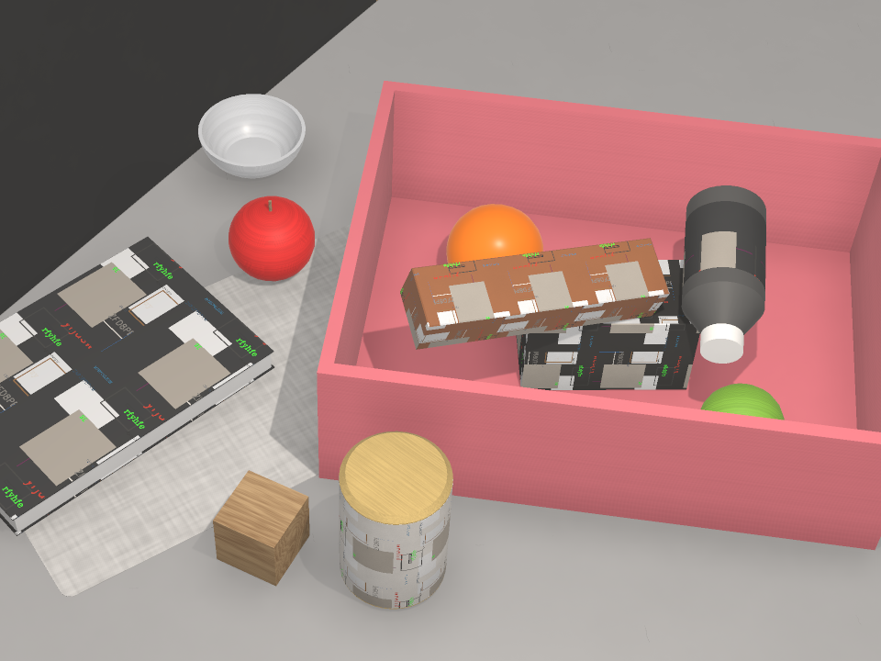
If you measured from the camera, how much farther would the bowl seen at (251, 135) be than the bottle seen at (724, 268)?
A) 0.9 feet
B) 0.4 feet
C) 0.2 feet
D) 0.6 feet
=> A
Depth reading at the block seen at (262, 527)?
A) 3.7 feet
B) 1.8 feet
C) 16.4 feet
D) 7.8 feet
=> A
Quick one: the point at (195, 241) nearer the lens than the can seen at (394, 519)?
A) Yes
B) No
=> B
